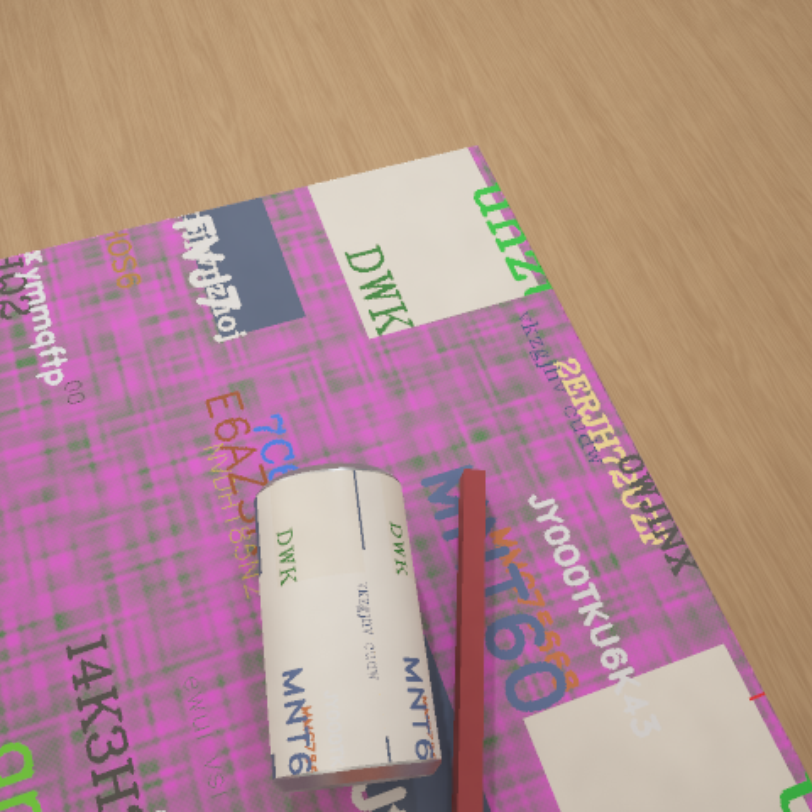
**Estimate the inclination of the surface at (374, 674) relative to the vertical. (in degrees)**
75 deg.

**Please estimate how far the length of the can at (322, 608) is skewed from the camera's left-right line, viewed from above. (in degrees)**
82 deg.

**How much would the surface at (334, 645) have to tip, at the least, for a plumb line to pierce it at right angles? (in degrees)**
10 deg.

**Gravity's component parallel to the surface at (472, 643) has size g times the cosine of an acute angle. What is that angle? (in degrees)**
90 deg.

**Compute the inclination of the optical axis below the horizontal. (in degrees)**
63 deg.

